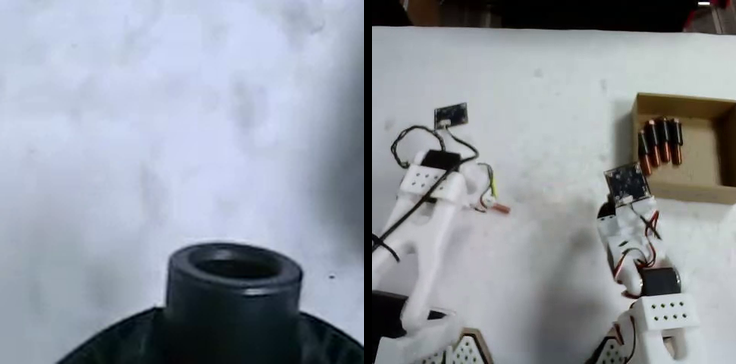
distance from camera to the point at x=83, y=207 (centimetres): 19.0
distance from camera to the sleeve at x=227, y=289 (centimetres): 11.5
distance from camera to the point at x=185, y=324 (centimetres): 11.9
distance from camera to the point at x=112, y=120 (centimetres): 20.1
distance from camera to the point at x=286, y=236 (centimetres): 18.9
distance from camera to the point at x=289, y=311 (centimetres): 11.9
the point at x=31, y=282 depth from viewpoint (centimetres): 18.1
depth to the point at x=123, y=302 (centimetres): 18.0
